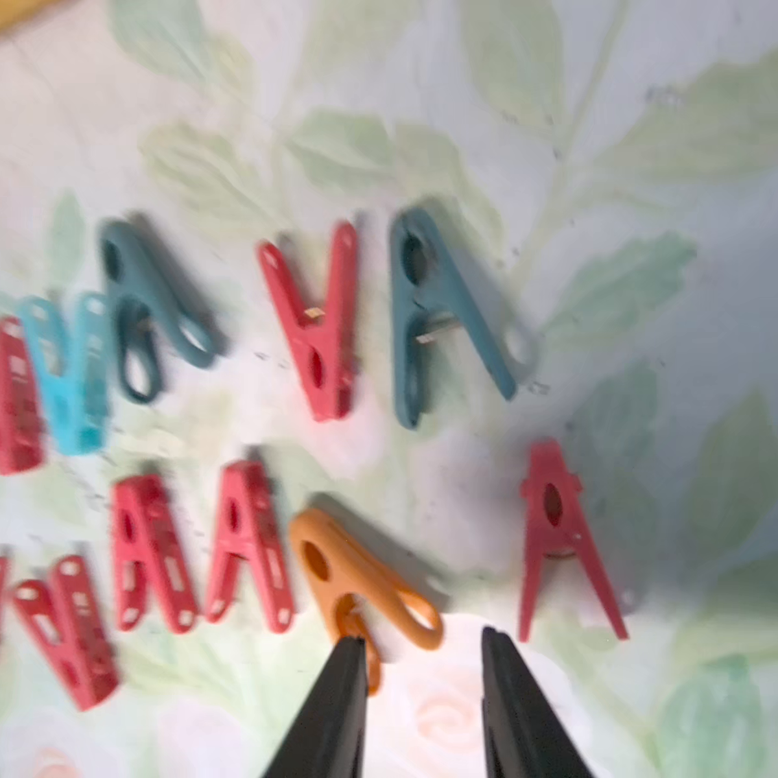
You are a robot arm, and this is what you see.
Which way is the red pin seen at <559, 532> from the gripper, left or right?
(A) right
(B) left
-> A
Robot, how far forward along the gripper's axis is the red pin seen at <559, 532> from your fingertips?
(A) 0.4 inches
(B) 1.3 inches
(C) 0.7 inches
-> B
